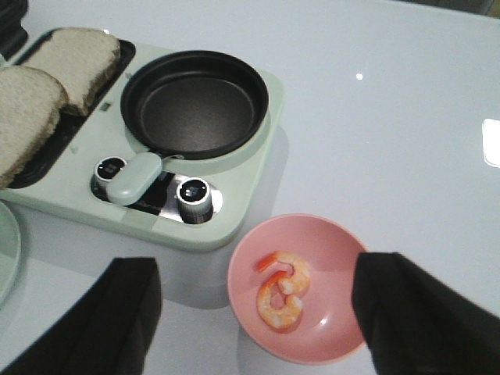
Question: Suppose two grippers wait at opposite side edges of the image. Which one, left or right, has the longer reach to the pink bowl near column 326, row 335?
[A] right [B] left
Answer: B

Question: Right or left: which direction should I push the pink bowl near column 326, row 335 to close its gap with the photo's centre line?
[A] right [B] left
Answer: B

